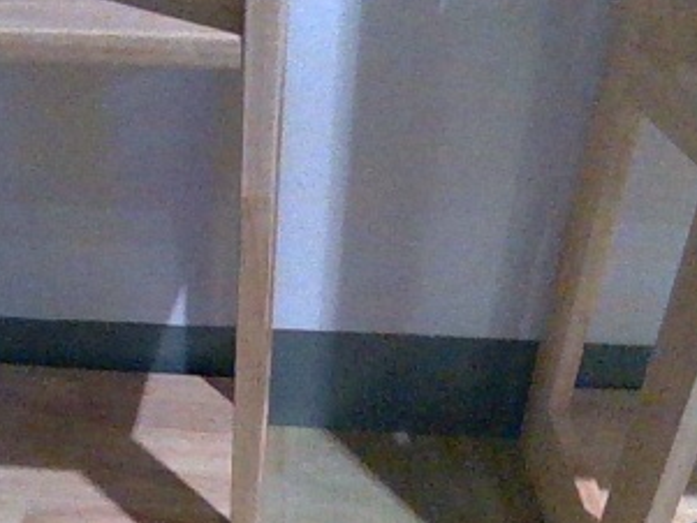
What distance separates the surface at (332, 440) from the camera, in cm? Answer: 94.1 centimetres
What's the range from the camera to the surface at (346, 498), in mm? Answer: 865 millimetres
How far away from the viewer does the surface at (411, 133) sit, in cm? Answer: 79.7 centimetres
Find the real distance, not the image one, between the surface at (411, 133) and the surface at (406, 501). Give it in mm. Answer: 339 millimetres
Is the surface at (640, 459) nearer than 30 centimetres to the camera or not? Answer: no
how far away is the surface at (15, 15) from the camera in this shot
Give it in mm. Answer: 493 millimetres
